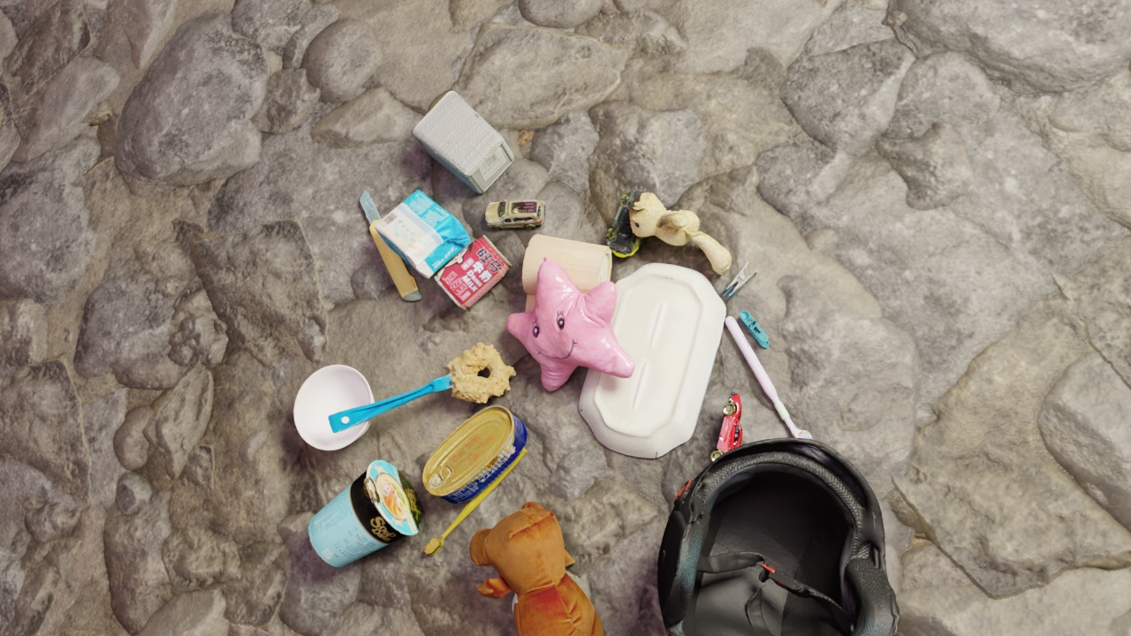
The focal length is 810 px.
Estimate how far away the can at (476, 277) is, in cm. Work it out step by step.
Opposite edges: (447, 296), (498, 250)
Real size across the line of sight ≈ 9.6 cm
Apparent size = √((498 − 447)² + (296 − 250)²) = 69 px
Depth = focal length × real size / apparent size = 810 × 9.6 / 69 = 112.7 cm
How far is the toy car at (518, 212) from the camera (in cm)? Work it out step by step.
Opposite edges: (484, 215), (545, 214)
Real size across the line of sight ≈ 8.7 cm
Apparent size = √((545 − 484)² + (215 − 214)²) = 61 px
Depth = focal length × real size / apparent size = 810 × 8.7 / 61 = 115.5 cm
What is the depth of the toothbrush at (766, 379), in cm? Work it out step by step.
Opposite edges: (725, 318), (804, 438)
Real size across the line of sight ≈ 18.3 cm
Apparent size = √((804 − 725)² + (438 − 318)²) = 144 px
Depth = focal length × real size / apparent size = 810 × 18.3 / 144 = 102.9 cm
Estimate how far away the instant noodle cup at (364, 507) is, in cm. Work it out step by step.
Opposite edges: (308, 537), (413, 489)
Real size across the line of sight ≈ 15.2 cm
Apparent size = √((413 − 308)² + (537 − 489)²) = 115 px
Depth = focal length × real size / apparent size = 810 × 15.2 / 115 = 107.1 cm
